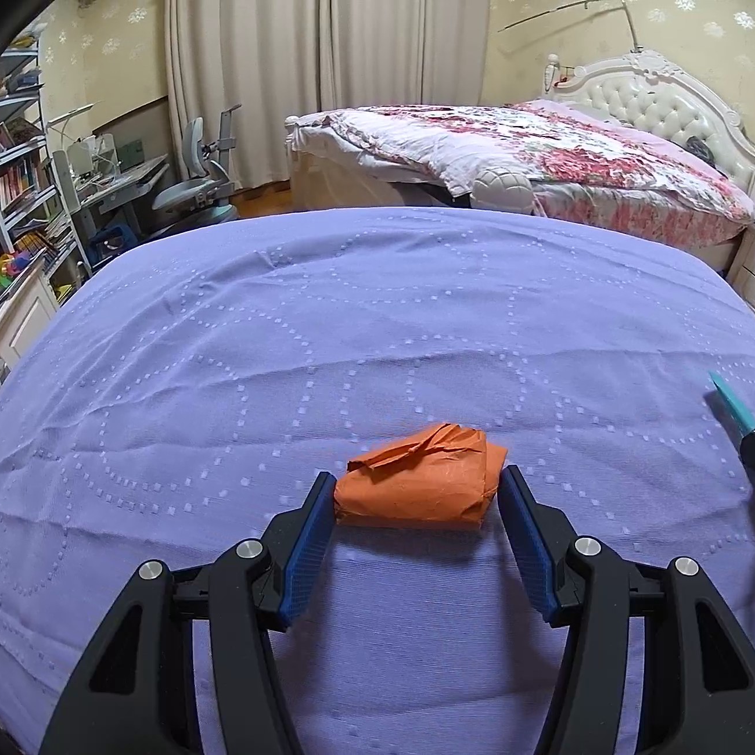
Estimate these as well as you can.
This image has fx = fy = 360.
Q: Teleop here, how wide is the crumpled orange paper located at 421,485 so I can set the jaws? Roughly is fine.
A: about 3 cm
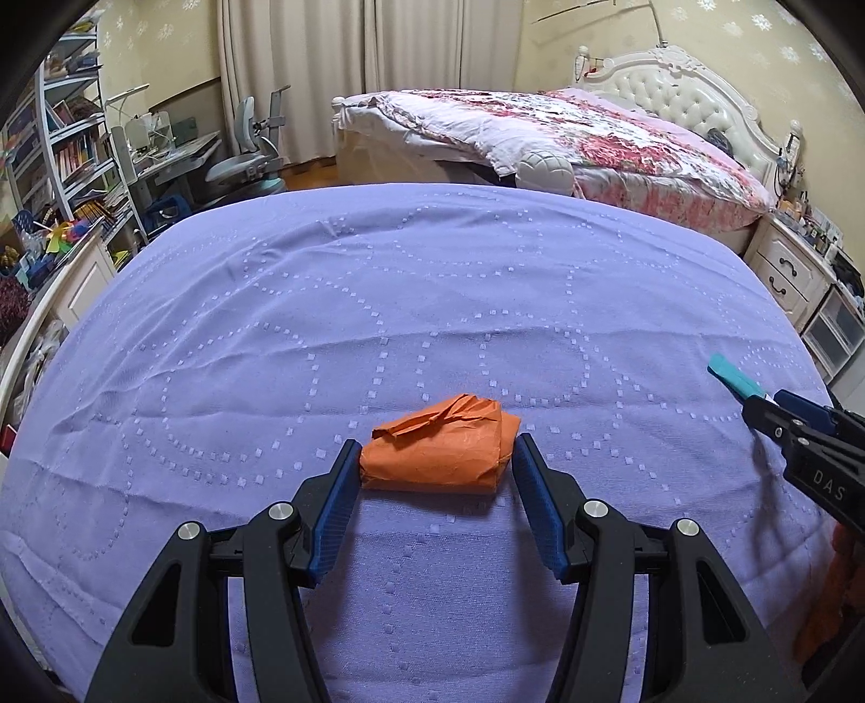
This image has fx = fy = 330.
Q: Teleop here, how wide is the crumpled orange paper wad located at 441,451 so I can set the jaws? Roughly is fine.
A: about 3 cm
